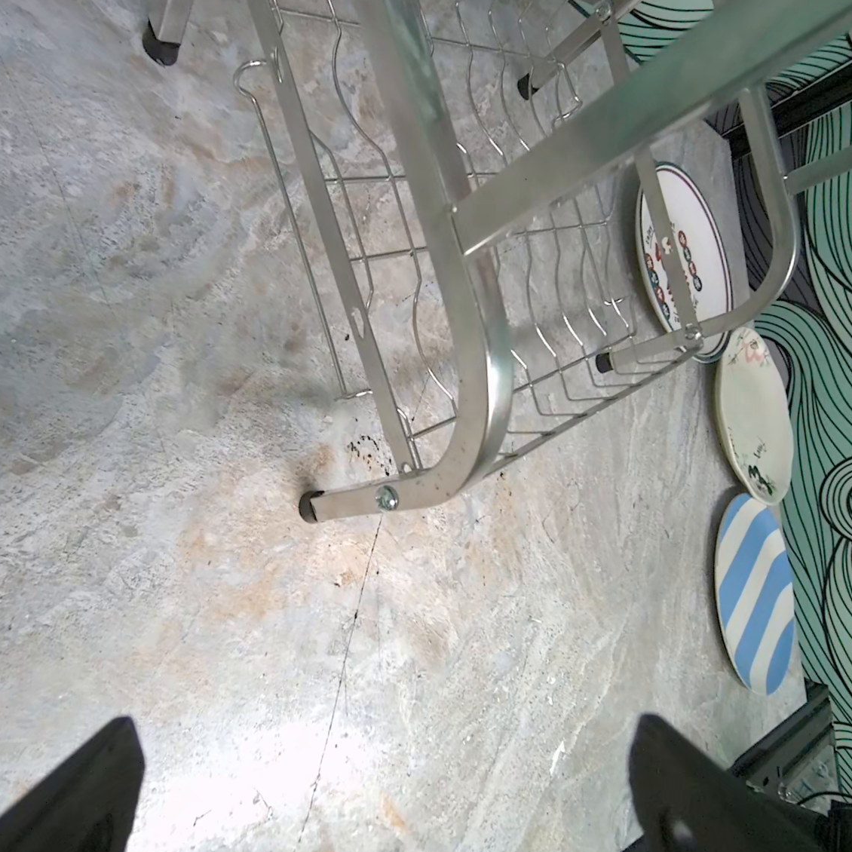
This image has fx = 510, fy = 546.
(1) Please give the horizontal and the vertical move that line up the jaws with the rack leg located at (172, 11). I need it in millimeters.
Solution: left: 93 and up: 149
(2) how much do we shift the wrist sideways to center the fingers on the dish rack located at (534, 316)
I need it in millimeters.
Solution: right: 122
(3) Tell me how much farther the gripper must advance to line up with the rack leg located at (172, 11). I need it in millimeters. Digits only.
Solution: 225
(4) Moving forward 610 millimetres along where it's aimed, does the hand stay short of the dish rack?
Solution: No
